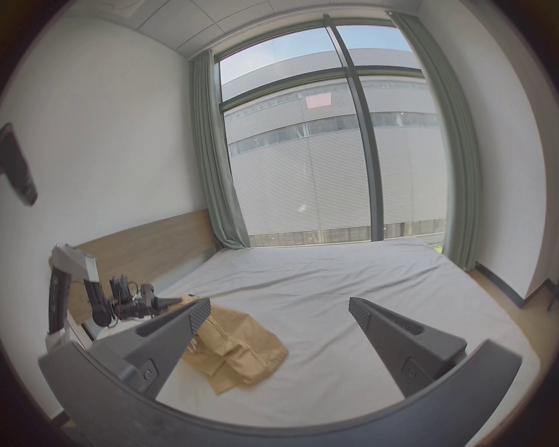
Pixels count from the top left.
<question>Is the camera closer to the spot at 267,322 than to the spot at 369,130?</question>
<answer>Yes.</answer>
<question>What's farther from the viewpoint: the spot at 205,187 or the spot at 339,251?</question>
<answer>The spot at 205,187 is the more distant one.</answer>
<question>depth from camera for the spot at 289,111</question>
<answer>About 1.27 m from the camera.</answer>
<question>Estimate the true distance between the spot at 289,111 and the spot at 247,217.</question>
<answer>approx 1.17 m</answer>
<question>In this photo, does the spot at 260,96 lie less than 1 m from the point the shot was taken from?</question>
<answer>No.</answer>
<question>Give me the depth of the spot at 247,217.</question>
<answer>It's 1.62 m away.</answer>
